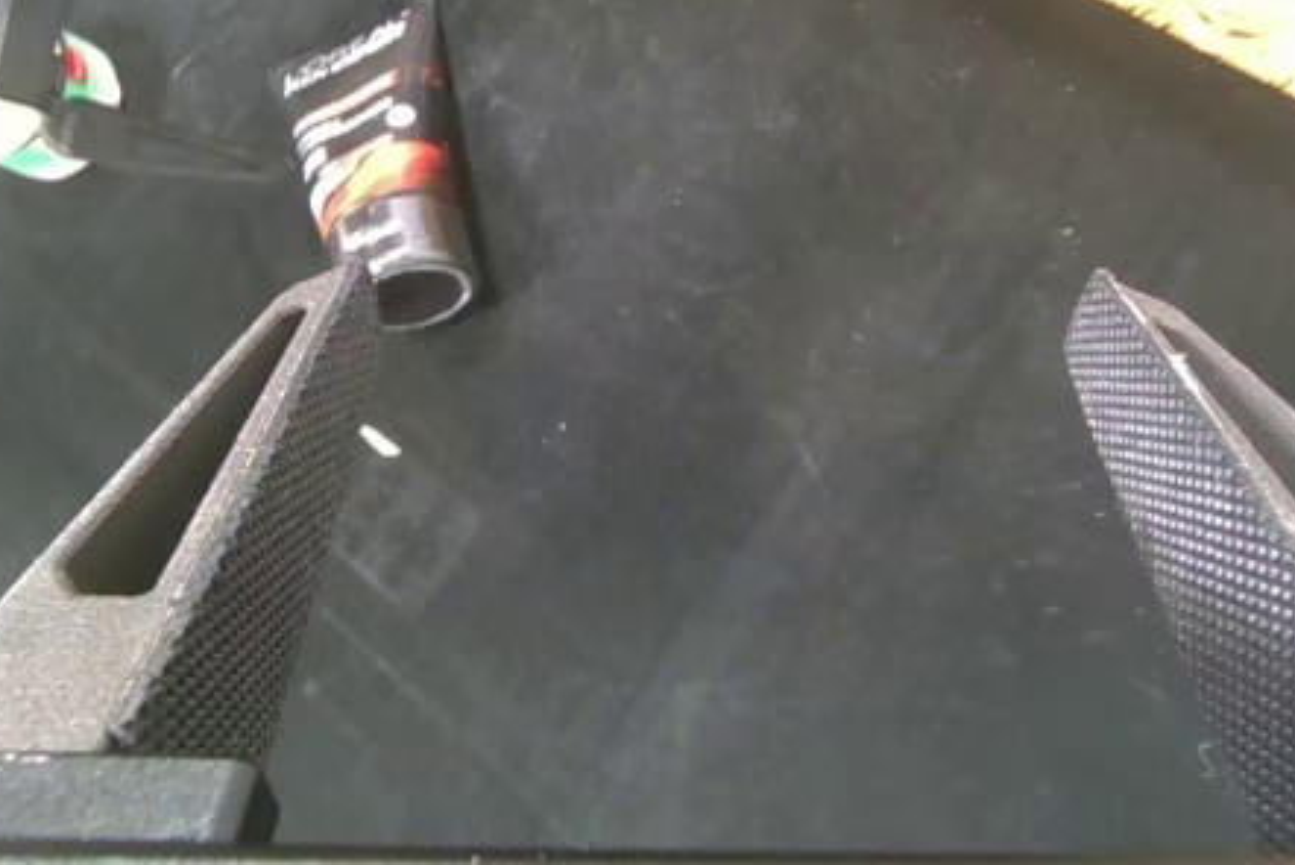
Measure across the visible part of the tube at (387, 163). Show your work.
Physical size ≈ 5.7 cm
Edges: (306, 179), (464, 149)
Apparent size = √((464 − 306)² + (179 − 149)²) = 161 px
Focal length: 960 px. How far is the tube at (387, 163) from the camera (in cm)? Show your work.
Distance = focal length × physical size / apparent size = 960 × 5.7 / 161 = 34.0 cm
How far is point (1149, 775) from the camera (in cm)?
28.8
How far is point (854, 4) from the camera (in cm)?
33.7
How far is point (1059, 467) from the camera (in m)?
0.30
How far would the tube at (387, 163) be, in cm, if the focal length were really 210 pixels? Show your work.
Distance = focal length × physical size / apparent size = 210 × 5.7 / 161 = 7.4 cm
